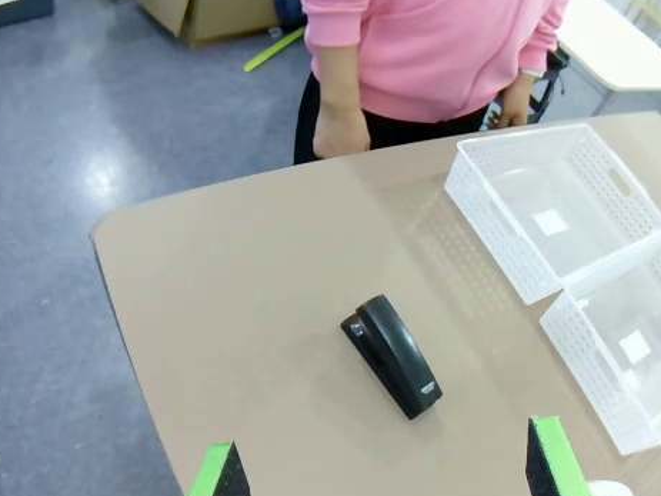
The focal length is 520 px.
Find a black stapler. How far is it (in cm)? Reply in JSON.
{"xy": [374, 328], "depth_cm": 47.0}
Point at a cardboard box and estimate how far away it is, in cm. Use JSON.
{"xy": [196, 10], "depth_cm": 189.5}
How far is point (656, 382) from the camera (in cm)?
59.5
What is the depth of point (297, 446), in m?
0.448
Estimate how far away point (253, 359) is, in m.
0.479
